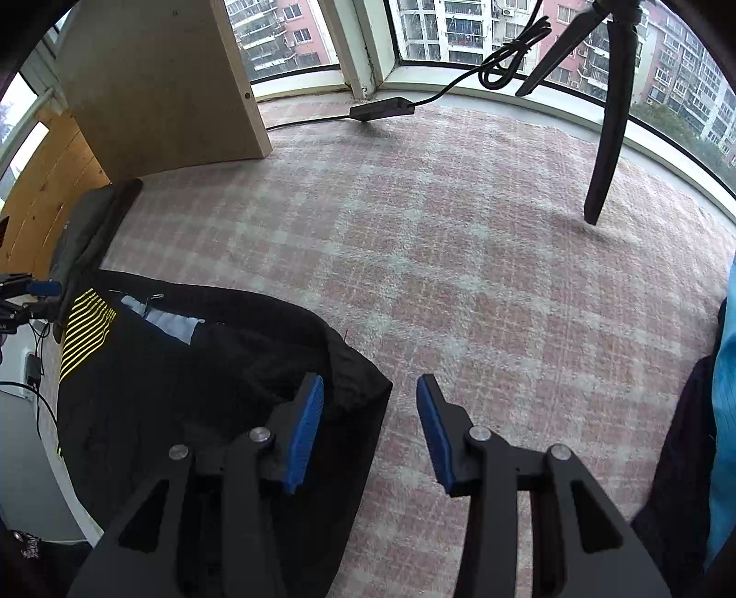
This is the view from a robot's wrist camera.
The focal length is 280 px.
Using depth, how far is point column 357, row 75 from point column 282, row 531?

roughly 40.6 centimetres

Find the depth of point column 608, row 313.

I'd say 13.7 centimetres.

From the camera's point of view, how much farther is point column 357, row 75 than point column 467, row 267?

That's about 6.4 centimetres.

